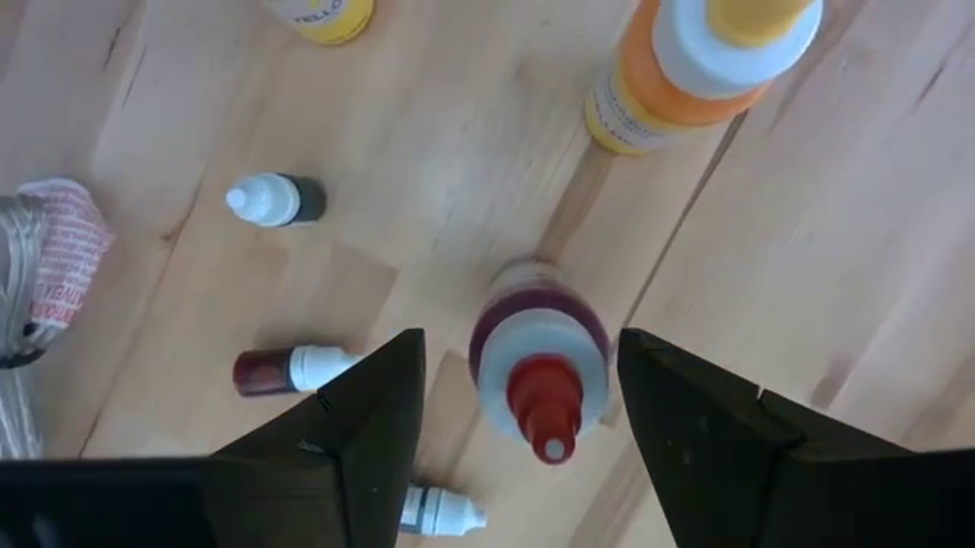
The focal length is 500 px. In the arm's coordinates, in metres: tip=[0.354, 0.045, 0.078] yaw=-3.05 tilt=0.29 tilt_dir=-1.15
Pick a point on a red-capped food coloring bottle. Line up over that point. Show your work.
Red-capped food coloring bottle: pixel (540, 341)
Going straight down, the gripper lands at: (531, 354)
Gap right in the image ≈ 0.002 m
Gap up in the image ≈ 0.005 m
Image right, in the arm's axes = (cos(yaw), sin(yaw)) = (cos(-3.05), sin(-3.05)) = (-0.996, -0.091)
Image up, in the arm's axes = (-sin(yaw), cos(yaw)) = (0.091, -0.996)
Move = gap right × image right + gap up × image up = 0.002 × (-0.996, -0.091) + 0.005 × (0.091, -0.996) = (-0.002, -0.005) m
New position = tip + move = (0.354, 0.045) + (-0.002, -0.005) = (0.352, 0.040) m
Distance to move = √((-0.002)² + (-0.005)²) = 0.005 m
Lined up to begin with (within 0.02 m)? 0.005 < 0.02, so yes
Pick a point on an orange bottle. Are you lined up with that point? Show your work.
Orange bottle: pixel (706, 47)
Going straight down, the gripper lands at: (531, 354)
Gap right in the image ≈ 0.032 m
Gap up in the image ≈ 0.061 m
Image right, in the arm's axes = (cos(yaw), sin(yaw)) = (cos(-3.05), sin(-3.05)) = (-0.996, -0.091)
Image up, in the arm's axes = (-sin(yaw), cos(yaw)) = (0.091, -0.996)
Move = gap right × image right + gap up × image up = 0.032 × (-0.996, -0.091) + 0.061 × (0.091, -0.996) = (-0.026, -0.064) m
New position = tip + move = (0.354, 0.045) + (-0.026, -0.064) = (0.328, -0.019) m
Distance to move = √((-0.026)² + (-0.064)²) = 0.069 m
Lined up (within 0.02 m)? 0.069 ≥ 0.02, so no
